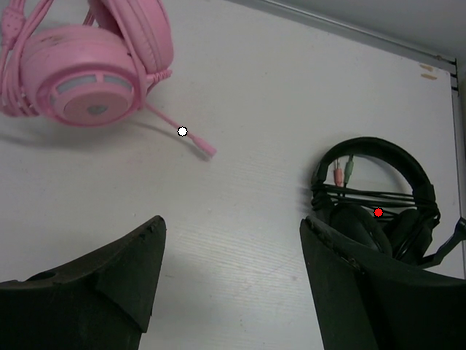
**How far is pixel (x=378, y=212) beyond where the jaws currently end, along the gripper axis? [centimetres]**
Still 12.7 centimeters.

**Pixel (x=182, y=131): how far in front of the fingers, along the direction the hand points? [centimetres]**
I'd say 21.2 centimeters.

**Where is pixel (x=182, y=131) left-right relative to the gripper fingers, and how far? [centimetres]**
6.7 centimeters left, roughly.

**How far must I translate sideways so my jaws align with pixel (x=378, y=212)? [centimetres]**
18.7 centimeters right or so.

